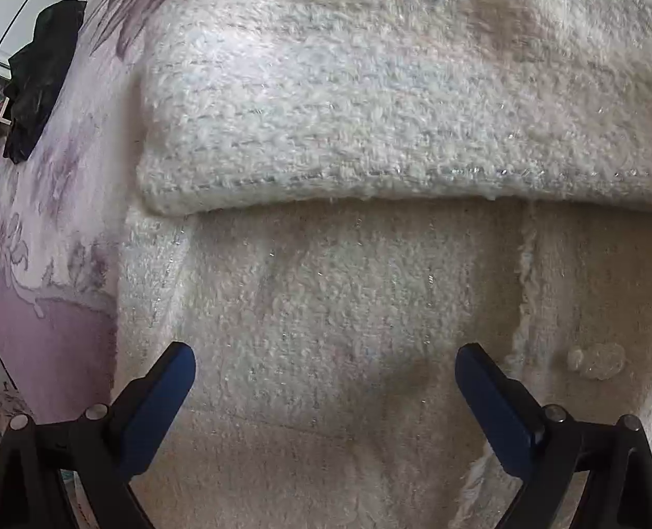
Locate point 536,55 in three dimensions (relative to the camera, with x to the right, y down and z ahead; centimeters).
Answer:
(10.1, -9.7, 10.5)

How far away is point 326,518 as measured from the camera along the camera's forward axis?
0.132m

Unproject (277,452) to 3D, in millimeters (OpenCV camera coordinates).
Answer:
(-24, 97, 147)

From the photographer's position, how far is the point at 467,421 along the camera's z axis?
0.122 metres

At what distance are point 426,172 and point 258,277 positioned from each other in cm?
9.5

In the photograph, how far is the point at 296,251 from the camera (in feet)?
0.514

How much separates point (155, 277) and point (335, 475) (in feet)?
0.485

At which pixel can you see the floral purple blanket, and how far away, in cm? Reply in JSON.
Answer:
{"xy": [54, 231], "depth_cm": 28.8}

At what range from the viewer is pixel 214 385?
162mm

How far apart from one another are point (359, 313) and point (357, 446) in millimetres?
65

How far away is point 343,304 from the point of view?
14.6 cm

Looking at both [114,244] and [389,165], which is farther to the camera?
[114,244]

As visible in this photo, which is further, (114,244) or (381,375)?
(114,244)

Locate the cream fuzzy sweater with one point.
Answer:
(372,116)

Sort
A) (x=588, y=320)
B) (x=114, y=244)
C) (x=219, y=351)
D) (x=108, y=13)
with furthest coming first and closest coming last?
(x=108, y=13) → (x=114, y=244) → (x=219, y=351) → (x=588, y=320)

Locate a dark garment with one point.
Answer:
[40,75]

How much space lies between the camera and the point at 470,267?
12.9cm

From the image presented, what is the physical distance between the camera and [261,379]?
0.154 meters

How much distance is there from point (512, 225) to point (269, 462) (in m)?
0.165

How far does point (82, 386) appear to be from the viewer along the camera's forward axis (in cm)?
24.5
